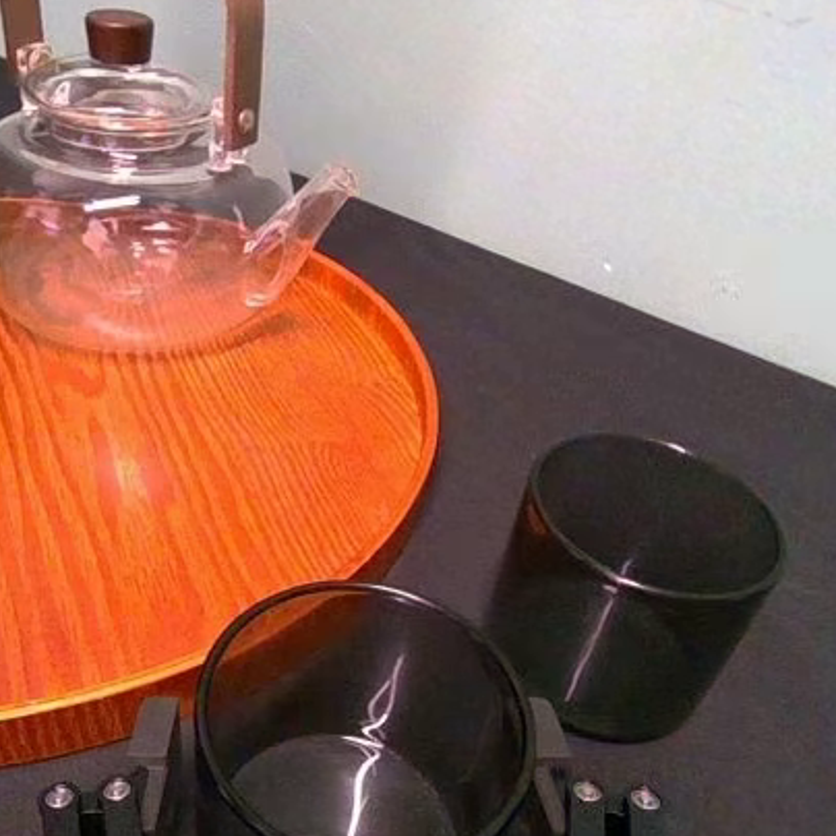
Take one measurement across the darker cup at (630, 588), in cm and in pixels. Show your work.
Actual size ≈ 6.1 cm
Edges: (517, 520), (731, 650)
Size in pixels = √((731 − 517)² + (650 − 520)²) = 250 px
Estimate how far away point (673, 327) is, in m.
0.415
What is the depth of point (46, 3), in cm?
67.5
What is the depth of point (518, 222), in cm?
47.0
